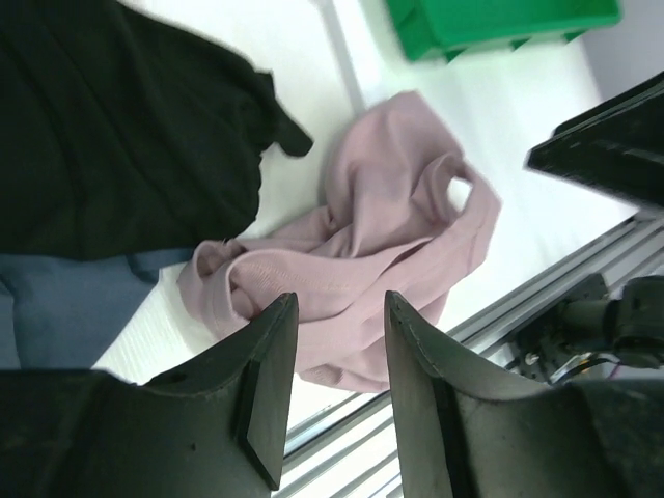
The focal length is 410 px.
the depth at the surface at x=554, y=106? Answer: Roughly 56.3 centimeters
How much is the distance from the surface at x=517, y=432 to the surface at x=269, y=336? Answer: Roughly 6.7 centimeters
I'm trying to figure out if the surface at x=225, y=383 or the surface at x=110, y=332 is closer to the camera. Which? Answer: The surface at x=225, y=383
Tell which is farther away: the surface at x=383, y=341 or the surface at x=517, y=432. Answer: The surface at x=383, y=341
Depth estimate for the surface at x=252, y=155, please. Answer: Roughly 28.9 centimeters
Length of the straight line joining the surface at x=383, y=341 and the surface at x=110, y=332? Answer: Roughly 20.7 centimeters
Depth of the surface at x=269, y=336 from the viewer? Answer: Roughly 10.0 centimeters
